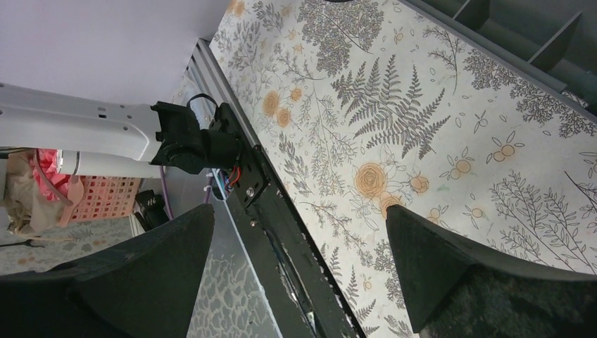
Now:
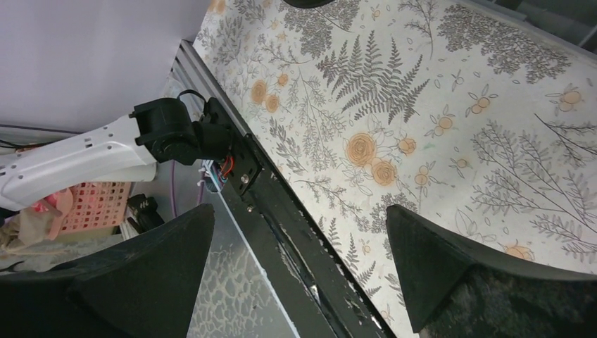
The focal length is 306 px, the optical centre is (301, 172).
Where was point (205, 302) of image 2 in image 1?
[204, 308]
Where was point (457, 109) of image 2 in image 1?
[477, 153]
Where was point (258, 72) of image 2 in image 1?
[271, 82]
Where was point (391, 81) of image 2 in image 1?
[408, 112]
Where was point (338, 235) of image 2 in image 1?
[340, 265]
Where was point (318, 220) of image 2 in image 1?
[320, 247]
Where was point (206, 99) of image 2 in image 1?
[218, 104]
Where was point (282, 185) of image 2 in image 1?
[287, 204]
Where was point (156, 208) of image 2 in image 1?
[163, 205]
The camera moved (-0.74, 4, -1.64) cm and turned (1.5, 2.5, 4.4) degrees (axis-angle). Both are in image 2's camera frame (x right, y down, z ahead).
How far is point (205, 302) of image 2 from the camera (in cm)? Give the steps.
Same point in image 1: (204, 308)
Lens distortion: small
Corrected for the turn = (204, 308) rotated by (-1.5, -2.5, -4.4) degrees = (199, 328)
Parallax in y = 328 − 302 = 26 px
Pixels from centre = 328 − 172 = 156 px
Depth = (focal length × move down − pixels from centre × move ahead) ÷ parallax = (306 × 4 − 156 × (-1.64)) ÷ 26 = (1224 − (-255.84)) ÷ 26 = 1479.84 ÷ 26 = 56.9 cm
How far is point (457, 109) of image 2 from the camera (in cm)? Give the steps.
Same point in image 1: (477, 153)
Lens distortion: small
Corrected for the turn = (477, 153) rotated by (-1.5, -2.5, -4.4) degrees = (458, 149)
Parallax in y = 149 − 109 = 40 px
Pixels from centre = 149 − 172 = -23 px
Depth = (focal length × move down − pixels from centre × move ahead) ÷ parallax = (306 × 4 − (-23) × (-1.64)) ÷ 40 = (1224 − 37.72) ÷ 40 = 1186.28 ÷ 40 = 29.7 cm
